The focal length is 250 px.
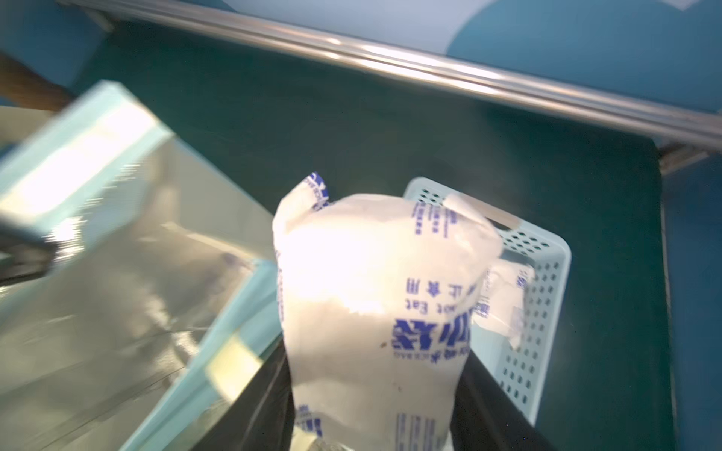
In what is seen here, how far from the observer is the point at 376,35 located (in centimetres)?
43.4

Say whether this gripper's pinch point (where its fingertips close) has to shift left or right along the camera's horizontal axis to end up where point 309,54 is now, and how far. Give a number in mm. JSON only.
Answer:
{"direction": "left", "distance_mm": 92}

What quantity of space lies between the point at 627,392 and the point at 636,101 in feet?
1.28

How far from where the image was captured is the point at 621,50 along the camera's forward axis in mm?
346

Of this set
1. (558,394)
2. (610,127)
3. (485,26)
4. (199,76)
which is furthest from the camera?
(199,76)

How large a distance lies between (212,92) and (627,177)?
0.76 metres

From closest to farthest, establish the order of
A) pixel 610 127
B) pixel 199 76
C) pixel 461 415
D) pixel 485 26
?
1. pixel 461 415
2. pixel 485 26
3. pixel 610 127
4. pixel 199 76

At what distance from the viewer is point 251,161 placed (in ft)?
1.48

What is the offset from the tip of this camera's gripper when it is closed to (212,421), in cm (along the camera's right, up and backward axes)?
(-9.9, -7.8, -7.2)

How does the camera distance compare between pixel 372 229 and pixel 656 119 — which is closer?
pixel 372 229

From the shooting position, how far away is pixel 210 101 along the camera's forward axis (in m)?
0.49

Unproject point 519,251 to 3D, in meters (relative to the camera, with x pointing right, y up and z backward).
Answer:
(0.231, -0.050, -0.367)

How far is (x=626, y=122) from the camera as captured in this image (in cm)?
39.8

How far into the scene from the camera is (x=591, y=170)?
42.2cm

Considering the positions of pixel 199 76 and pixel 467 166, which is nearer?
pixel 467 166

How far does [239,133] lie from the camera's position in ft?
1.54

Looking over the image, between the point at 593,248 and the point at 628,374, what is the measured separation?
0.521ft

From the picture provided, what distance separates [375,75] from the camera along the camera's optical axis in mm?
492

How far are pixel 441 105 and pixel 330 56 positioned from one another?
0.21 meters

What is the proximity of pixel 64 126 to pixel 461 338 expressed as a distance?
0.21 m

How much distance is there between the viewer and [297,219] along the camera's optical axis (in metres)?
0.08

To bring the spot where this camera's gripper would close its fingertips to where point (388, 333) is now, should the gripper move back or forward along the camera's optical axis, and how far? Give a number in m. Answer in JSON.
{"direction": "back", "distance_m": 0.026}

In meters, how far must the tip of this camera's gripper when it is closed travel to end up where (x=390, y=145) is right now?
0.40

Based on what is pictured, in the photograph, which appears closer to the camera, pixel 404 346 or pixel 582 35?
pixel 404 346

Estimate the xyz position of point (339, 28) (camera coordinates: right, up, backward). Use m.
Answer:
(-0.038, 0.305, -0.444)

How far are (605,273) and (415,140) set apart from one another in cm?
34.5

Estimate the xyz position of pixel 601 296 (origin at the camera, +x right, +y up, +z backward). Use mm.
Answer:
(350, -111, -366)
